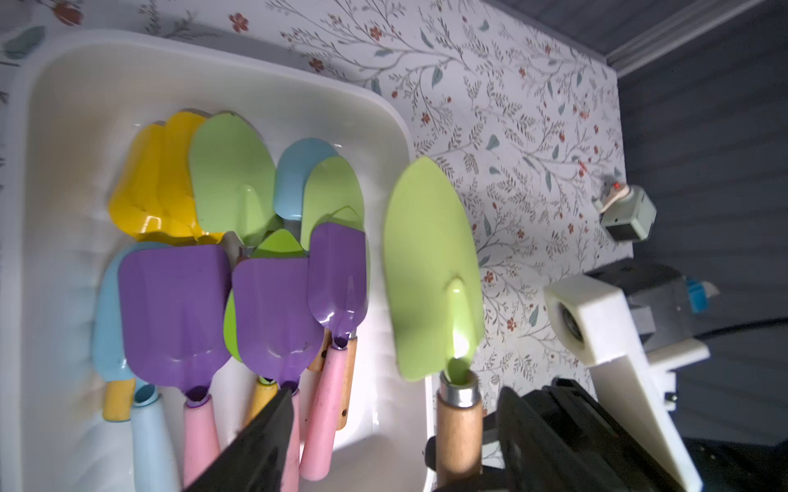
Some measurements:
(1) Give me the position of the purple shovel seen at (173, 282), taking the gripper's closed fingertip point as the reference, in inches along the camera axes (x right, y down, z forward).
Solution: -5.8, -1.1, 3.5
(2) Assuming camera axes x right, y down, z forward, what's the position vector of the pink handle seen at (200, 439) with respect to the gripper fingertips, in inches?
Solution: -5.2, 2.9, 3.7
